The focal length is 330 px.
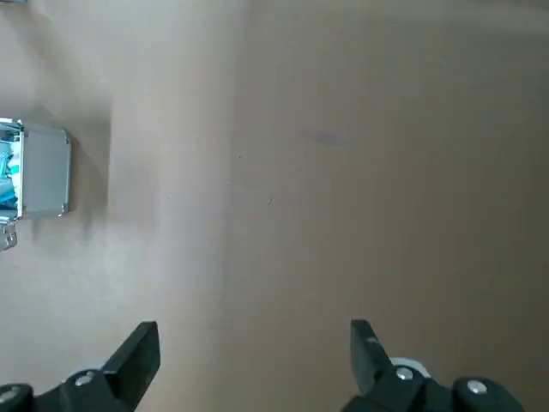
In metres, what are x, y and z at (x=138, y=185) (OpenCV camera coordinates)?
(-0.261, -0.041, 0.630)

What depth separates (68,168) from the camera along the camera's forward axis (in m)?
0.622

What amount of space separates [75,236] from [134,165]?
7.26 inches

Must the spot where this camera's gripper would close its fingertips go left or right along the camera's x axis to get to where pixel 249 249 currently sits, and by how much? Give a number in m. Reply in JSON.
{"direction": "left", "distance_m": 0.041}

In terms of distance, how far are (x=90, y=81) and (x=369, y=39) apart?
0.521 m

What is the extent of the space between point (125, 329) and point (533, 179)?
31.84 inches

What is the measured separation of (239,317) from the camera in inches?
24.97

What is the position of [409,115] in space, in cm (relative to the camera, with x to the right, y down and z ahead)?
(23.8, -16.4, 58.9)

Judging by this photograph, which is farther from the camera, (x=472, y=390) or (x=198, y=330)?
(x=198, y=330)

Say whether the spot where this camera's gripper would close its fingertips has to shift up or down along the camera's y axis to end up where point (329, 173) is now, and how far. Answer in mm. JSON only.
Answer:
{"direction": "up", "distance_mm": 116}

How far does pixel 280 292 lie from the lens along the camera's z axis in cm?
62.6

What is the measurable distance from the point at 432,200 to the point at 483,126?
0.155 meters

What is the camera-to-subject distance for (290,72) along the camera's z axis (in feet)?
1.960

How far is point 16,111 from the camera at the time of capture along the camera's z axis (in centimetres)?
63.7

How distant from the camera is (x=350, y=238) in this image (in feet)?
2.001

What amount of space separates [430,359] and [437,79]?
1.673 ft

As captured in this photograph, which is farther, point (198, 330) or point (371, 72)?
point (198, 330)

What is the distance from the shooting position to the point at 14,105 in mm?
636

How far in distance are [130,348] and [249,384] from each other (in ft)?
1.977

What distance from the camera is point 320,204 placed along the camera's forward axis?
61.0 centimetres

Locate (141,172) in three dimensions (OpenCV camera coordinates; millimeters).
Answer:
(-253, -66, 628)

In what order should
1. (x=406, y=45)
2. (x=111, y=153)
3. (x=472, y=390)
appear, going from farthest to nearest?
(x=111, y=153) > (x=406, y=45) > (x=472, y=390)

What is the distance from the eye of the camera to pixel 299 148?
0.605 metres

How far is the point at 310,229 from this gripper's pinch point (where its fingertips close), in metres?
0.464

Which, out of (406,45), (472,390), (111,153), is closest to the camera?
(472,390)

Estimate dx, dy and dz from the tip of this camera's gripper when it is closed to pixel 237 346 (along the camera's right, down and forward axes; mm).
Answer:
(-66, 213, 483)

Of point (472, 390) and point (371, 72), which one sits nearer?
point (472, 390)
